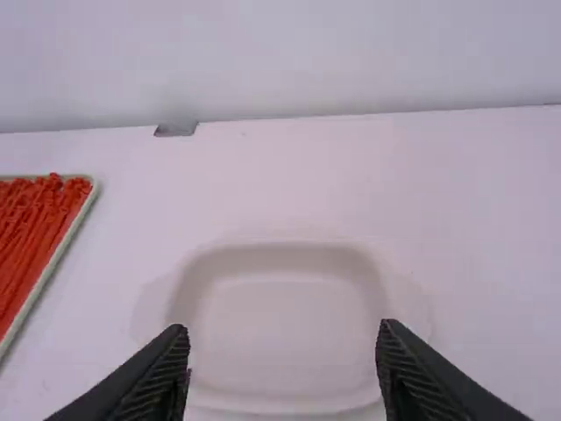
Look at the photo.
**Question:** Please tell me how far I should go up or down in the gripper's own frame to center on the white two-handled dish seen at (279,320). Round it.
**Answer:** It's 15 centimetres down in the gripper's frame.

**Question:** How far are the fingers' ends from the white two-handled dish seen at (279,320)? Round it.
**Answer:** About 22 centimetres straight-line.

